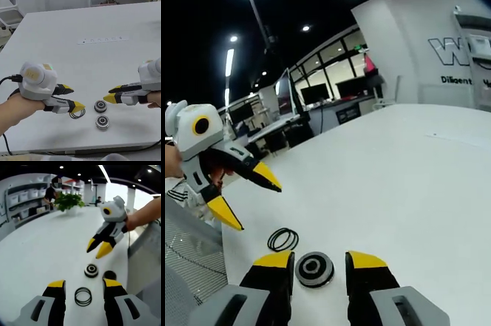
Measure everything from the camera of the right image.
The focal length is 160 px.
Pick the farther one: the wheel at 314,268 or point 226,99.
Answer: point 226,99
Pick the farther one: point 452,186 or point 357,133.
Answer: point 357,133
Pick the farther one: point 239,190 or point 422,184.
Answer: point 239,190
